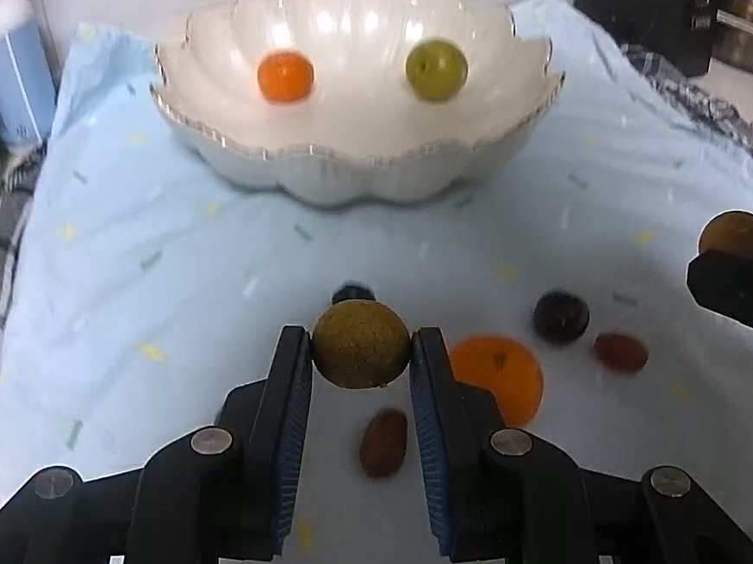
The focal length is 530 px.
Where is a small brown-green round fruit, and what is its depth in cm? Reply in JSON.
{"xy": [361, 344], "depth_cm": 11.2}
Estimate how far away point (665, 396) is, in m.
0.219
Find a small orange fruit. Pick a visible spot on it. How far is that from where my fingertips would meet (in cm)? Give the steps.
Where the fingertips would meet: pixel (358, 345), depth ≈ 13.1 cm
Small orange fruit: pixel (284, 76), depth ≈ 39.3 cm
Forward = object depth − fingertip depth = 39.3 − 13.1 = 26.2 cm
Right of the fingertips ≈ -5.7 cm
Down from the fingertips ≈ -13.5 cm
Distance = √(forward² + right² + down²) = √(26.2² + (-5.7)² + (-13.5)²) = 30.0 cm
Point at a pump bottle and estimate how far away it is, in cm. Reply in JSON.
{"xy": [7, 52], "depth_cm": 31.2}
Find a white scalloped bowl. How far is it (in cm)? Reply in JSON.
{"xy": [279, 160], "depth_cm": 26.0}
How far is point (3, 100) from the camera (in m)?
0.332
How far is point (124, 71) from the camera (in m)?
0.417
